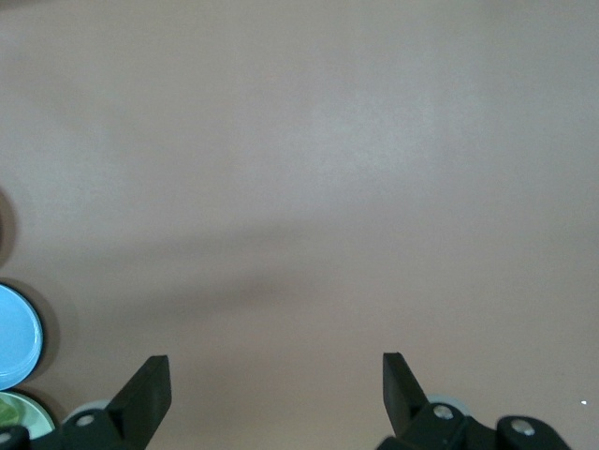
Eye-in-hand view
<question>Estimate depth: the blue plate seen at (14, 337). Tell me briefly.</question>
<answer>Somewhere near 627 mm.</answer>
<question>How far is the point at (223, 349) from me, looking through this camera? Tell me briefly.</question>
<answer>Somewhere near 634 mm.</answer>
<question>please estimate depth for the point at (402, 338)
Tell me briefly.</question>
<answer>Somewhere near 629 mm.</answer>
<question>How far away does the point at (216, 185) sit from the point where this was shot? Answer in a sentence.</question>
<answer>It's 599 mm away.</answer>
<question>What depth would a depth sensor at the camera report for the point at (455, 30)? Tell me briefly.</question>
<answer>Somewhere near 564 mm.</answer>
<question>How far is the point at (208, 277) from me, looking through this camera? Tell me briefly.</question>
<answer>About 618 mm.</answer>
